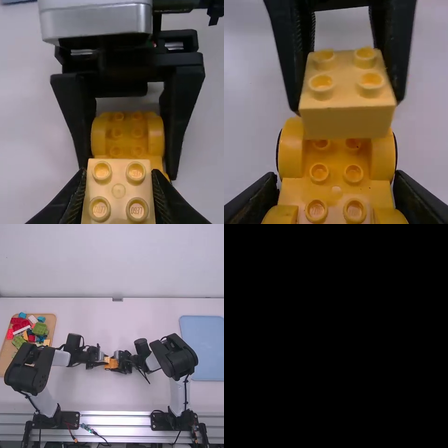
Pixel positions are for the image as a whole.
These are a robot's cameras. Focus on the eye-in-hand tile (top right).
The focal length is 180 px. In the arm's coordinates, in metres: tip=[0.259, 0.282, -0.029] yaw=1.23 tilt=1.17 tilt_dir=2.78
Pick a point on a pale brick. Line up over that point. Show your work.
Pale brick: pixel (345, 121)
Going straight down, the gripper lands at: (335, 182)
Offset right in the image: about 0.002 m
Offset up in the image: about 0.006 m
Image right, in the arm's axes = (cos(yaw), sin(yaw)) = (cos(1.23), sin(1.23)) = (0.334, 0.942)
Image up, in the arm's axes = (-sin(yaw), cos(yaw)) = (-0.942, 0.334)
Move = offset right * image right + offset up * image up = 0.002 * (0.334, 0.942) + 0.006 * (-0.942, 0.334) = (-0.005, 0.004) m
New position = tip + move = (0.259, 0.282) + (-0.005, 0.004) = (0.254, 0.286) m
Distance to move = sqrt((-0.005)^2 + 0.004^2) = 0.006 m
Lined up before moving (within 0.02 m)? 0.006 < 0.02, so yes
